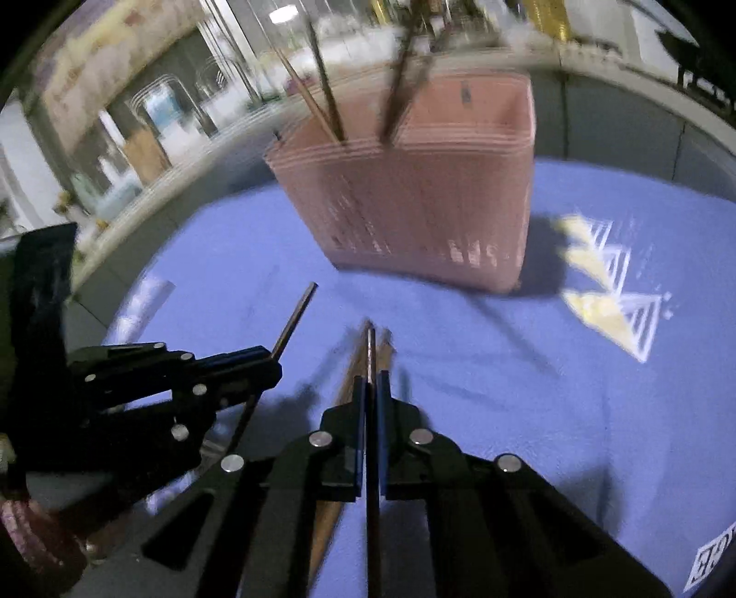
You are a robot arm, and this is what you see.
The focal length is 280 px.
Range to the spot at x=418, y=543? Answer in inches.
4.4
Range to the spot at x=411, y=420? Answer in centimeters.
8.8
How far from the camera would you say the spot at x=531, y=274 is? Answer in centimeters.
17.8
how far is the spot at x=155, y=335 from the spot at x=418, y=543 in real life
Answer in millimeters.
367
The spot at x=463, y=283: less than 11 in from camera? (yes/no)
yes
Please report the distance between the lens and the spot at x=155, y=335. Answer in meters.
0.291
